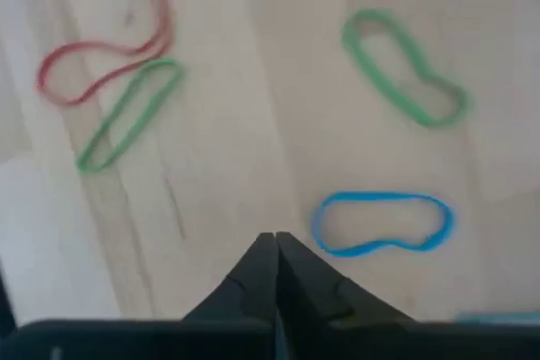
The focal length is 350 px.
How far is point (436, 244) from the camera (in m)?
0.190
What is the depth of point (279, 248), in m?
0.091
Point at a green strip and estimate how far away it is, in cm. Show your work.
Pixel: (166, 62)
Edge pixels: (88, 172), (170, 59)
Apparent size = √((170 − 88)² + (172 − 59)²) = 140 px
Physical size ≈ 7.9 cm
Distance = focal length × physical size / apparent size = 350 × 7.9 / 140 = 19.8 cm
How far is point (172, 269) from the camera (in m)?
0.204
